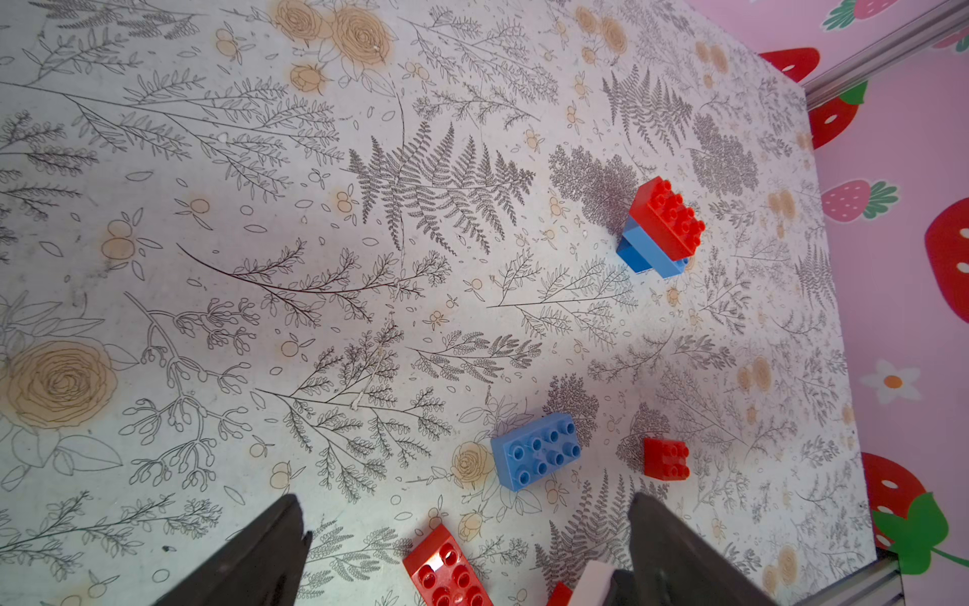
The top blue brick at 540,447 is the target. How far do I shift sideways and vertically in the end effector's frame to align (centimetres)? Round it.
Right 5 cm, down 10 cm.

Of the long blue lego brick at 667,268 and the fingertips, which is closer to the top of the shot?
The long blue lego brick at 667,268.

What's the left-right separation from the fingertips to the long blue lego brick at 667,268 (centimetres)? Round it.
Right 18 cm.

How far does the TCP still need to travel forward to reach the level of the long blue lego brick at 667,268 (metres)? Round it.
0.24 m.

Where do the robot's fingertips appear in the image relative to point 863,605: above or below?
Above.

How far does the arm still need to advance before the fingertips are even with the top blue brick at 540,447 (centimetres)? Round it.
11 cm.

